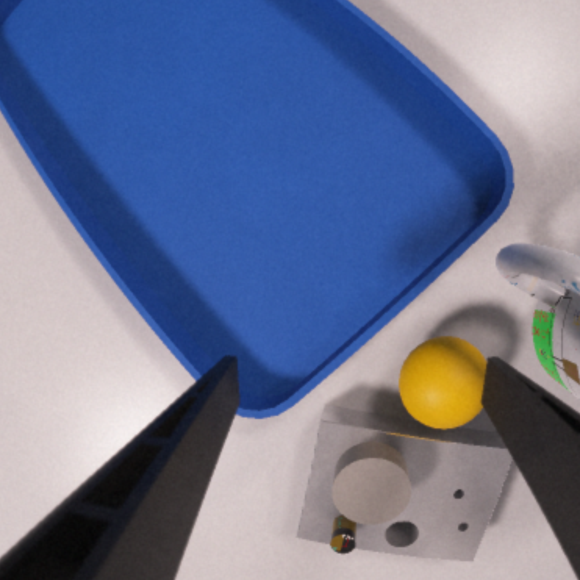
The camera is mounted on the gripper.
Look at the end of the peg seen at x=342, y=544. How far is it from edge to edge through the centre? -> 1 cm
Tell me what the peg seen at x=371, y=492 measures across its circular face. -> 3 cm
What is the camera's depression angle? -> 80°
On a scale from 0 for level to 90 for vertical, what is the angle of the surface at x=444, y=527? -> 0°
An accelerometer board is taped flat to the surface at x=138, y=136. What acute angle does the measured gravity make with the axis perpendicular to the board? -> 0°
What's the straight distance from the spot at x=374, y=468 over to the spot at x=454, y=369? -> 5 cm
